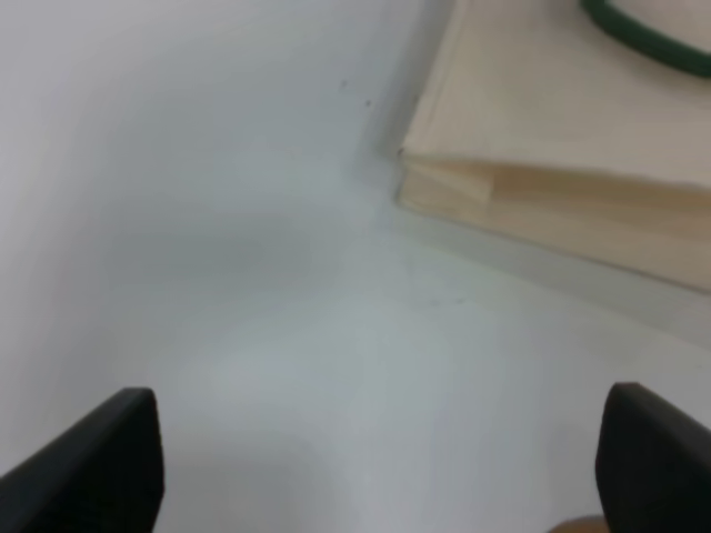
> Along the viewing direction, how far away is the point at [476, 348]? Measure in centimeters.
38.3
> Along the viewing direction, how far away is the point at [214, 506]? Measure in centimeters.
34.2
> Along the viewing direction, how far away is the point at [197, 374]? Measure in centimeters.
37.8
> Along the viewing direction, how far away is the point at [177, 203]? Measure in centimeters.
43.7
